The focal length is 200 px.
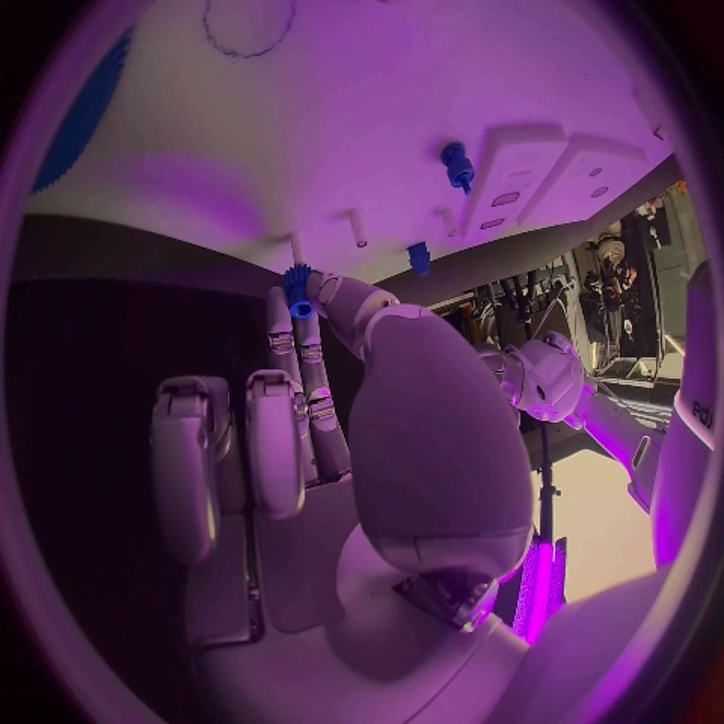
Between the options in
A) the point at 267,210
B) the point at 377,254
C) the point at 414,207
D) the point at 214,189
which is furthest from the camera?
the point at 377,254

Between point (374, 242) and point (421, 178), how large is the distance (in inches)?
2.69

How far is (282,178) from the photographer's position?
7.7 cm

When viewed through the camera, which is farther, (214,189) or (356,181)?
(356,181)

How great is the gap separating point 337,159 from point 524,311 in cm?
82.3

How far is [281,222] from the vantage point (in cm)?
10.6

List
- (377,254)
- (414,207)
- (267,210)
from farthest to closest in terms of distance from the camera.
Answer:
(377,254), (414,207), (267,210)

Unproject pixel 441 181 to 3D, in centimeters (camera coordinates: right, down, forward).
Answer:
(5.4, -9.2, 10.3)

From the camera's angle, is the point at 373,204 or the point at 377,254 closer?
the point at 373,204

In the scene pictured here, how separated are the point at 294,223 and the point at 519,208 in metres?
0.184

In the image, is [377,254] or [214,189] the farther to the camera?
[377,254]

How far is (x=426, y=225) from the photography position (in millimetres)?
154

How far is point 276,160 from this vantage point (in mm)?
67

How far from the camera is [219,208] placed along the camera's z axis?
0.076 meters

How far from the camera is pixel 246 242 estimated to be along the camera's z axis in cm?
10.9

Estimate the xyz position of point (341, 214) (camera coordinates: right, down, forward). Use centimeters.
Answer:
(-1.0, -7.6, 11.8)

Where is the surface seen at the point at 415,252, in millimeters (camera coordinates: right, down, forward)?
(57, -86, 183)

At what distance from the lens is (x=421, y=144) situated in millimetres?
75

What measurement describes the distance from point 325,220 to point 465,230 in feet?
0.431

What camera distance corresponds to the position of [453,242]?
0.630ft

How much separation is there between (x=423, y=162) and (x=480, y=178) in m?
0.044

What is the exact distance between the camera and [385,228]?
147 mm

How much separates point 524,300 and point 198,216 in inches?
34.81
